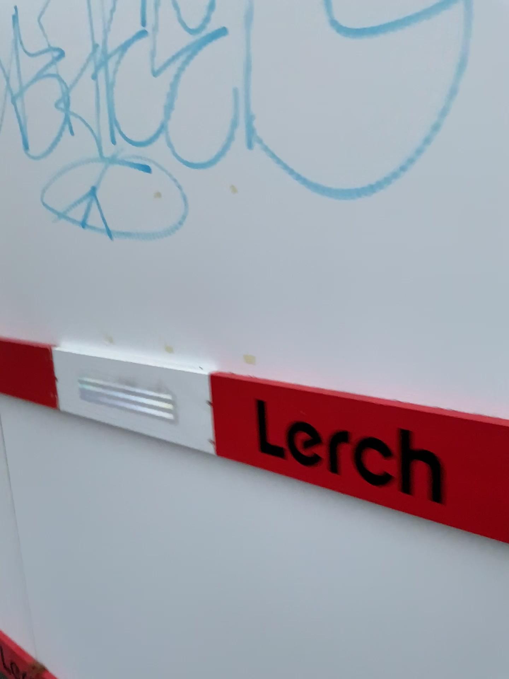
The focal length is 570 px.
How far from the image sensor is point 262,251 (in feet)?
2.76

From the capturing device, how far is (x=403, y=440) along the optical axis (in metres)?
0.72

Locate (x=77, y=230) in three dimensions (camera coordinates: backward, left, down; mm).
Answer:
(-1152, 359, -206)

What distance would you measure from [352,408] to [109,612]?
0.94 meters

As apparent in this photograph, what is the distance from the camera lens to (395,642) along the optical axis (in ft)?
2.67

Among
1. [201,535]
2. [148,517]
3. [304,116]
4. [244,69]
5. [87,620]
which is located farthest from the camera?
[87,620]

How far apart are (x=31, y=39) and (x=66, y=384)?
71 centimetres

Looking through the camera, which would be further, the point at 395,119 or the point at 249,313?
the point at 249,313

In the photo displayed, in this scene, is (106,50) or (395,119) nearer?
(395,119)

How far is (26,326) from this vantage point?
4.46 ft

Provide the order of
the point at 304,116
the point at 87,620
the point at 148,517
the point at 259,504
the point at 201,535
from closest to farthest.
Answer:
1. the point at 304,116
2. the point at 259,504
3. the point at 201,535
4. the point at 148,517
5. the point at 87,620

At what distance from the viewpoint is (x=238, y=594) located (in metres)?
1.03

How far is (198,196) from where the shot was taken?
0.90 m

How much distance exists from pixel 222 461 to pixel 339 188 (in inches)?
19.8

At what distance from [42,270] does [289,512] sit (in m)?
0.77

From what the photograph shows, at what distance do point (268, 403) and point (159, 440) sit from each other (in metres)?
0.32

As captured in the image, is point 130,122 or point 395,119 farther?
point 130,122

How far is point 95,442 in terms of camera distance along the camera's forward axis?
49.2 inches

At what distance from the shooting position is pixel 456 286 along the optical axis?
66 centimetres

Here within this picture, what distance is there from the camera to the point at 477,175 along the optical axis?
2.03ft

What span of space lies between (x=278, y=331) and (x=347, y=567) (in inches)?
14.5

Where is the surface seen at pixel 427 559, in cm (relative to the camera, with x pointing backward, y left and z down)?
(-76, -23, 30)

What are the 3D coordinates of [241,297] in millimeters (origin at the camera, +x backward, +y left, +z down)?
(-885, 19, -55)
